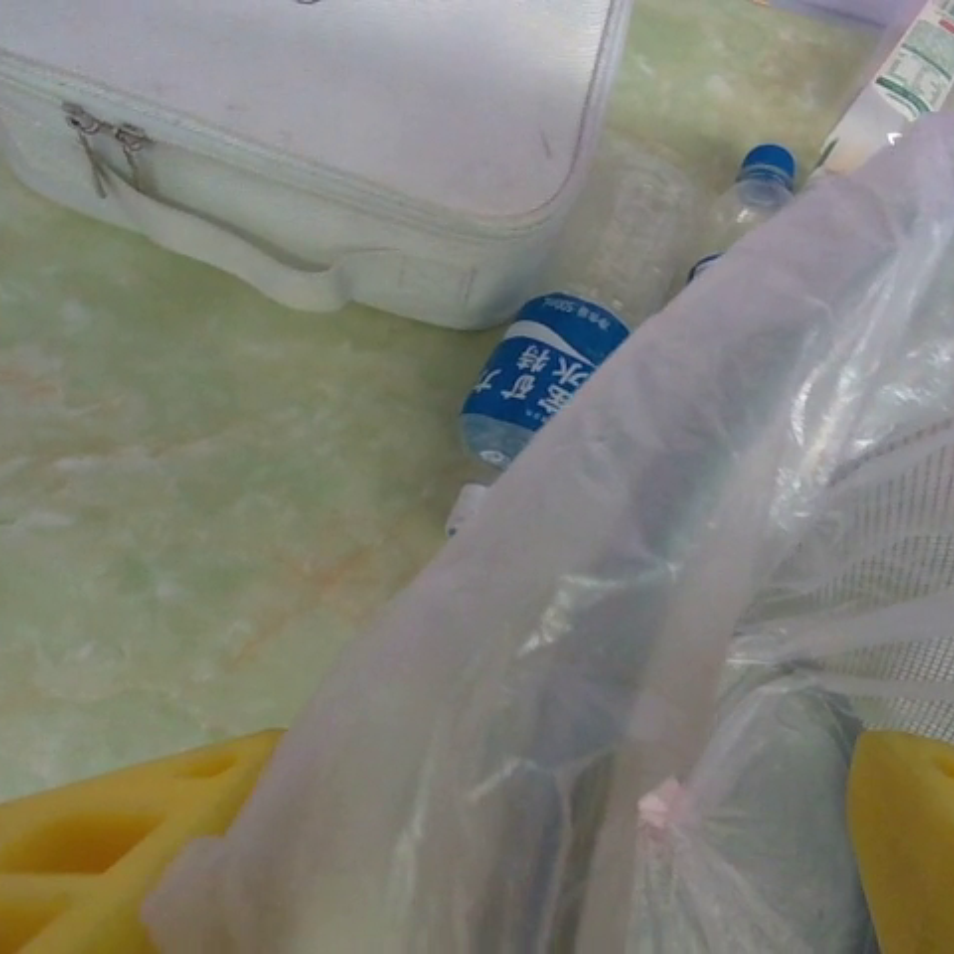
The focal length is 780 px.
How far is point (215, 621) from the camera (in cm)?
31.7
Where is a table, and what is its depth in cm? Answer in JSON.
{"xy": [138, 497], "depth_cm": 32.4}
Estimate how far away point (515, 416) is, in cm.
32.5
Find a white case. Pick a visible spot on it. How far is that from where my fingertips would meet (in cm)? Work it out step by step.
Where the fingertips would meet: pixel (583, 720), depth ~ 9.5 cm
White case: pixel (297, 120), depth ~ 29.9 cm
Ahead = object depth - fingertip depth = 29.9 - 9.5 = 20.4 cm
Right of the fingertips ~ -10.8 cm
Down from the fingertips ~ -16.7 cm
Straight-line distance = sqrt(ahead**2 + right**2 + down**2) = sqrt(20.4**2 + (-10.8)**2 + (-16.7)**2) = 28.5 cm
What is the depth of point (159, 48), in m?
0.291
